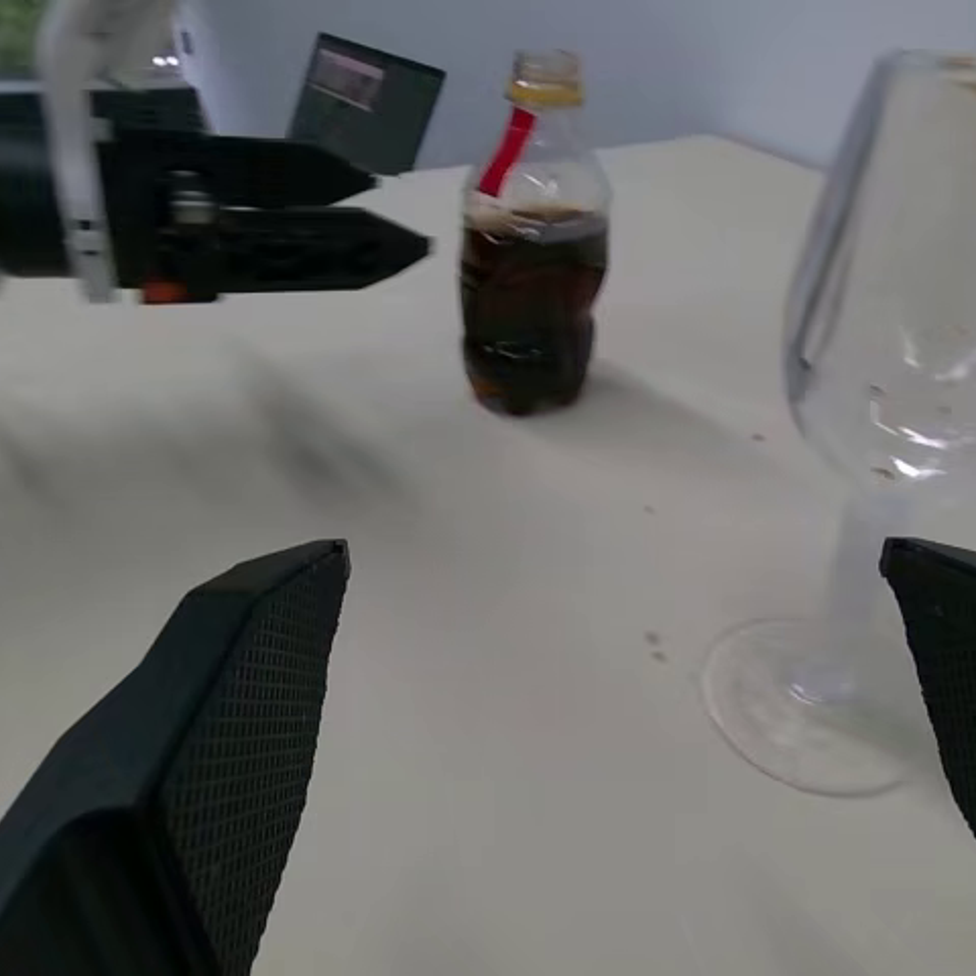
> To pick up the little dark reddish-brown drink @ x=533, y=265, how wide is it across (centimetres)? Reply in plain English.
Around 5.7 centimetres across.
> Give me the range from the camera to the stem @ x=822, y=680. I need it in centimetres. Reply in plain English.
26.7 centimetres.
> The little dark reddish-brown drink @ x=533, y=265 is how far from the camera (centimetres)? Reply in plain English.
It's roughly 33.8 centimetres from the lens.
